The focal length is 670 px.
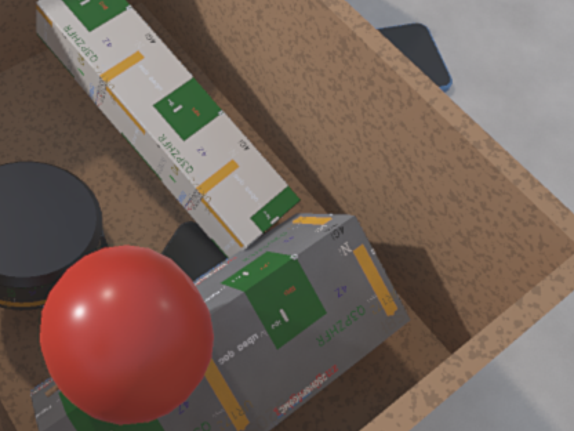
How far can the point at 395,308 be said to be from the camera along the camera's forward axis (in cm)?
37.6

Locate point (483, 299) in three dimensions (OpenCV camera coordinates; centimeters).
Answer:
(10.3, 4.3, 37.0)

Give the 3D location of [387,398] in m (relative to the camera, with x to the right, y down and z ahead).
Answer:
(0.059, 0.109, 0.421)

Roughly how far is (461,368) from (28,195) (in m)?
0.250

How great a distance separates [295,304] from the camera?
351 mm

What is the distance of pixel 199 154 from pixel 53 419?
174 mm

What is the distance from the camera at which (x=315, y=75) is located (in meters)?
0.381

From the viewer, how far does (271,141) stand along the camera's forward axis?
48.2 centimetres

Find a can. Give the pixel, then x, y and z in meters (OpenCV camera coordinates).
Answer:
[21, 232], at (-0.146, 0.009, 0.359)

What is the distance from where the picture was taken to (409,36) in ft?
1.796

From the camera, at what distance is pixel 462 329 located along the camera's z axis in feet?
1.336

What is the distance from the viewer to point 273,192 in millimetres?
417

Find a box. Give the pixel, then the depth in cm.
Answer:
(163, 112), 40.8 cm

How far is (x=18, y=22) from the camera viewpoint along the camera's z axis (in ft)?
1.542
